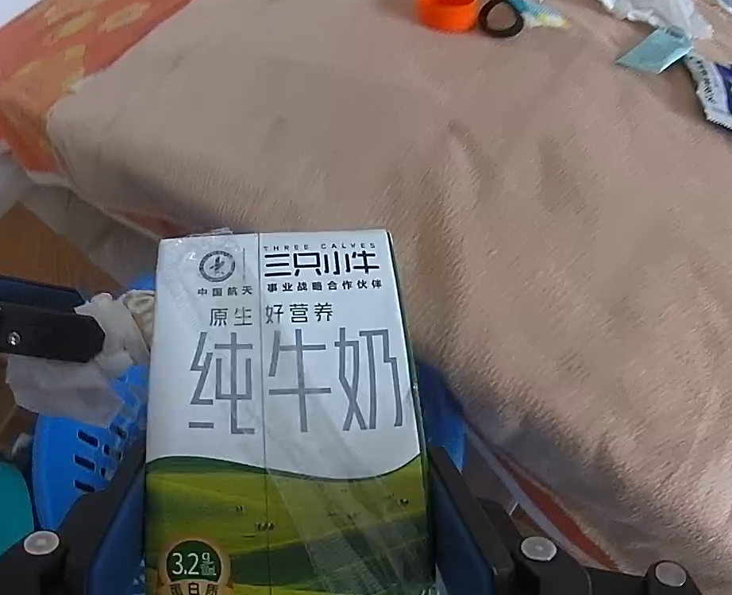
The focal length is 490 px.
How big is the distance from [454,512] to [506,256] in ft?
0.506

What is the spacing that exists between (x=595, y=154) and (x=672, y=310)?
0.099 m

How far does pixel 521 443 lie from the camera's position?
0.683ft

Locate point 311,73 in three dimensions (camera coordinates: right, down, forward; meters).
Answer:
(-0.032, -0.151, 0.304)

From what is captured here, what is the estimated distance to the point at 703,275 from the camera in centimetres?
21.3

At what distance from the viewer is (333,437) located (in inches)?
4.08

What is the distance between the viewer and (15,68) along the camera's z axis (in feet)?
1.440

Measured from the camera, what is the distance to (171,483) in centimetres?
9.3

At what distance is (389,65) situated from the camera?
0.302 meters

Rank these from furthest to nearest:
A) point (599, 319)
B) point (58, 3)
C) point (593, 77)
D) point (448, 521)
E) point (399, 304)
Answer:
1. point (58, 3)
2. point (593, 77)
3. point (599, 319)
4. point (399, 304)
5. point (448, 521)

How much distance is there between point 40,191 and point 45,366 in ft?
2.673

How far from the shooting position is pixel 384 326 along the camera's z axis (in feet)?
0.391

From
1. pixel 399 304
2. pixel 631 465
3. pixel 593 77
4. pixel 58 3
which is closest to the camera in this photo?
pixel 399 304

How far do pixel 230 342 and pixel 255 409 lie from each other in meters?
0.017

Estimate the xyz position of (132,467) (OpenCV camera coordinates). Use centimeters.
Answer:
(-4.9, 3.7, 9.2)

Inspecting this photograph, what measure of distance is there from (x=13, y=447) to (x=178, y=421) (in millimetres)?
546

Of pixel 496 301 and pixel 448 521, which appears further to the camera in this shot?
pixel 496 301

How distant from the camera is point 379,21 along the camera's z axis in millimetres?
334

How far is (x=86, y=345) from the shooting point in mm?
162

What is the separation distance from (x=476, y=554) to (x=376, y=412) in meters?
0.041

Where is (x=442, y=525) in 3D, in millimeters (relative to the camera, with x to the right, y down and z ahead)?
(17, 47, 94)

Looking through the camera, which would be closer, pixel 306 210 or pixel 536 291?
pixel 536 291
